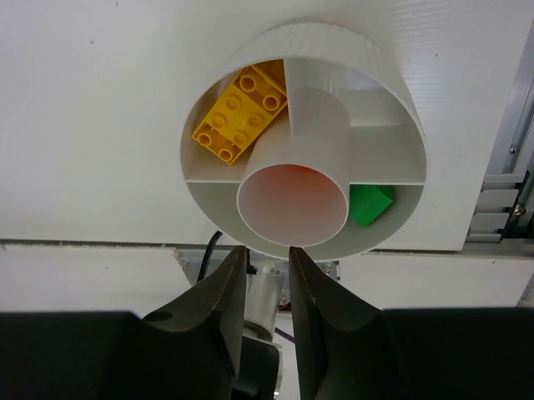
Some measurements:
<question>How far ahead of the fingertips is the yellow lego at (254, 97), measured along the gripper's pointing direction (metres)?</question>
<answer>Roughly 0.086m.</answer>
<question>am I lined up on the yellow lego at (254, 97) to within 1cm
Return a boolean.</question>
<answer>False</answer>
